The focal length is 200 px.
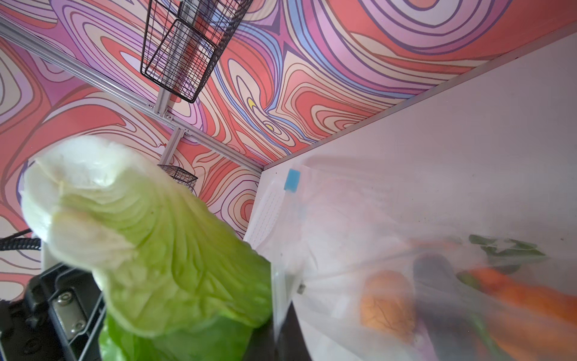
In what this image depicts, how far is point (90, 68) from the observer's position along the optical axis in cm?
66.1

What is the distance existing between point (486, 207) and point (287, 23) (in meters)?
0.45

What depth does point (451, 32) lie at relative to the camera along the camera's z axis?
0.35m

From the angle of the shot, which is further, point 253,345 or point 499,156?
point 499,156

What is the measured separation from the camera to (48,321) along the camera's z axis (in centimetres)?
13.5

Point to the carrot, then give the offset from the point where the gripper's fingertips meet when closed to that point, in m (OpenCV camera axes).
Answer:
[514, 287], offset (0.276, 0.066, 0.138)

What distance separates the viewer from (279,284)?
8.4cm

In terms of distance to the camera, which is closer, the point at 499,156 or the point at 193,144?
the point at 499,156

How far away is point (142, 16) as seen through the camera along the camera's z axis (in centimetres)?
47.0

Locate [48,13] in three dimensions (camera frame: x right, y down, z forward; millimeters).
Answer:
(-593, -407, 525)

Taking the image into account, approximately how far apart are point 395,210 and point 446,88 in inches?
10.13

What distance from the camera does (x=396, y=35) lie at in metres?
0.38

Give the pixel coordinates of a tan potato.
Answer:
[387, 303]

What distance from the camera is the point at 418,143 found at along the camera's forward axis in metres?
0.40

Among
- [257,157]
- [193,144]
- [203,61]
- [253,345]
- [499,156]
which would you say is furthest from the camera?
[257,157]

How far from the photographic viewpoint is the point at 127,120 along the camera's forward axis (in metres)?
0.71

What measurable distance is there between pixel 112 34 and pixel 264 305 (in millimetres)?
743

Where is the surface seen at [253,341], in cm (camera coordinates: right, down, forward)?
(-0.7, 4.7, 6.2)
